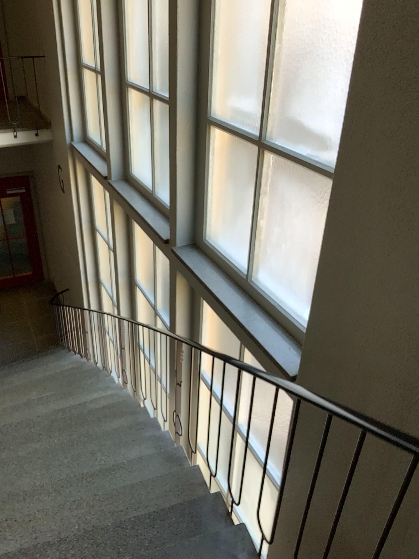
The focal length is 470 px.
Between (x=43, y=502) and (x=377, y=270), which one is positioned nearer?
(x=377, y=270)

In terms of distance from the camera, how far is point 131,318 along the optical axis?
497 cm

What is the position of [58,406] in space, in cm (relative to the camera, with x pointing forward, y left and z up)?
(455, 146, -129)

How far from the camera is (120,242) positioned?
497 centimetres

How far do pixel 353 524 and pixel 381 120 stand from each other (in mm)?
1567

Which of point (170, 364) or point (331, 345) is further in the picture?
point (170, 364)

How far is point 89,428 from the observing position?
12.5 feet

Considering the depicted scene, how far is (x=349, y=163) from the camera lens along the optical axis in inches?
61.8

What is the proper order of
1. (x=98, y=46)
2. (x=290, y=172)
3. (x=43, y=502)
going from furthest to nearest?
(x=98, y=46) > (x=43, y=502) > (x=290, y=172)

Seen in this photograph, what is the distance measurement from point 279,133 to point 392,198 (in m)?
1.05

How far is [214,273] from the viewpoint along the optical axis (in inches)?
122

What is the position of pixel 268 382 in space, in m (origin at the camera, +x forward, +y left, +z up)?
(2.11, -0.27, -0.49)

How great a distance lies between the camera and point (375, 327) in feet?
5.24

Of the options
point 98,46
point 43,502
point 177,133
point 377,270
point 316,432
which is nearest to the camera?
point 377,270

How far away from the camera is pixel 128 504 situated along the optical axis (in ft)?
8.28

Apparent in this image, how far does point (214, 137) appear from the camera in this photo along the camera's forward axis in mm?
3027

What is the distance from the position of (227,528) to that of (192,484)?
0.50 metres

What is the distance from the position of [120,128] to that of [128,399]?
2.59 m

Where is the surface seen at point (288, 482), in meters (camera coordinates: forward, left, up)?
(2.38, -0.40, -1.06)

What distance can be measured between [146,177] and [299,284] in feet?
7.16

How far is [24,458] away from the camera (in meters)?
3.33

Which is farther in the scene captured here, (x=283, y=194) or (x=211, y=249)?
(x=211, y=249)

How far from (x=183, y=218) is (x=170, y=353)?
123 cm
